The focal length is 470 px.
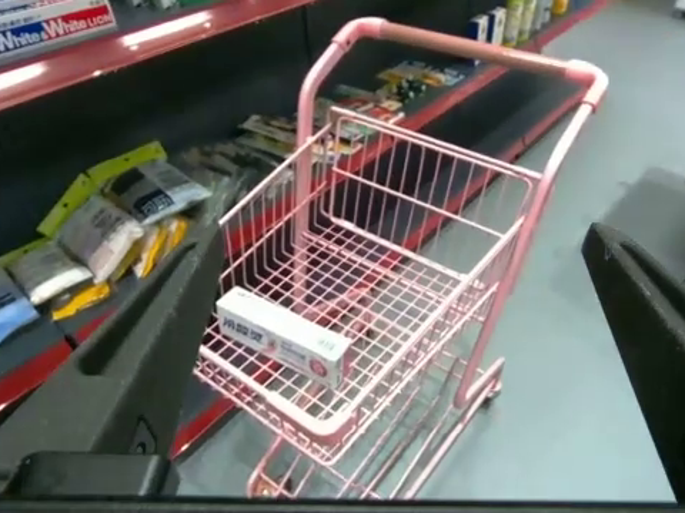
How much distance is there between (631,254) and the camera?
0.369 ft

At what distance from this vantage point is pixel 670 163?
77.27 inches

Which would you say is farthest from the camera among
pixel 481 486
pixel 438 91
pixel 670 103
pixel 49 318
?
pixel 670 103

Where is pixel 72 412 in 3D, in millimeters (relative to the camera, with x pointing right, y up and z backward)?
(-42, -24, -73)

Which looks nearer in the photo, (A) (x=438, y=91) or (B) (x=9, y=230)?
(B) (x=9, y=230)

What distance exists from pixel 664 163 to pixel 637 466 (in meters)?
1.43

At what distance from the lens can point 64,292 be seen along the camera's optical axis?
865 mm

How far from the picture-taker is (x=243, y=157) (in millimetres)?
1113

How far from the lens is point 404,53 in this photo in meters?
1.55

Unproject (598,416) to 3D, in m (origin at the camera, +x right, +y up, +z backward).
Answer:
(0.676, -0.427, -1.202)

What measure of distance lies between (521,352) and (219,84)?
110.4 centimetres

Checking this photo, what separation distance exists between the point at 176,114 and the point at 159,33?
0.42 m

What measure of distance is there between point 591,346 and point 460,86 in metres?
0.87

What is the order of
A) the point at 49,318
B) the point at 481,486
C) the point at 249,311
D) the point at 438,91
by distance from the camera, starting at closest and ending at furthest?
the point at 249,311
the point at 49,318
the point at 481,486
the point at 438,91

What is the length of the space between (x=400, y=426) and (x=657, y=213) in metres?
1.34

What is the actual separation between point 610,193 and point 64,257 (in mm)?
1878

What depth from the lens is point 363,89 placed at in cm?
146.6

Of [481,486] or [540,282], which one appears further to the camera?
[540,282]

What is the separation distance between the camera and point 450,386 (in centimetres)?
125.8

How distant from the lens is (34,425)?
0.235 ft

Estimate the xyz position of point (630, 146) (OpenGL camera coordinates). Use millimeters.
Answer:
(1309, 506, -2069)

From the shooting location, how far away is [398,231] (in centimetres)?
152.3

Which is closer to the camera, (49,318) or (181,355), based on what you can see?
(181,355)
